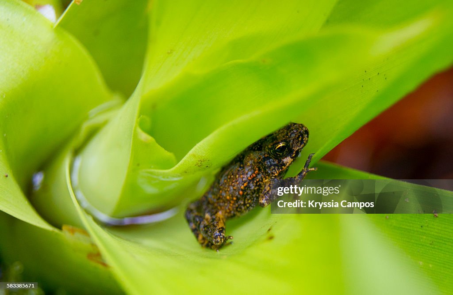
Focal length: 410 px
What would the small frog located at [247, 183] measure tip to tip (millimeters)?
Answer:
20 mm.
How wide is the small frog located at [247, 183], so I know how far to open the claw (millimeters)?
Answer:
7 mm.
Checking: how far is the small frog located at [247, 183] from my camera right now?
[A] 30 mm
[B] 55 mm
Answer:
B
